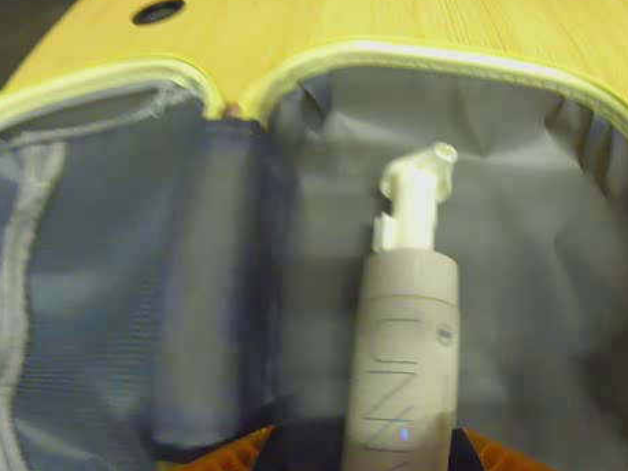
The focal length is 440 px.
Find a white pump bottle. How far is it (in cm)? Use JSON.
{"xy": [409, 313], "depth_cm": 16.6}
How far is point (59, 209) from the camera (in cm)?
20.9
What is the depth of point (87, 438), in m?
0.158
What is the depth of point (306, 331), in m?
0.202
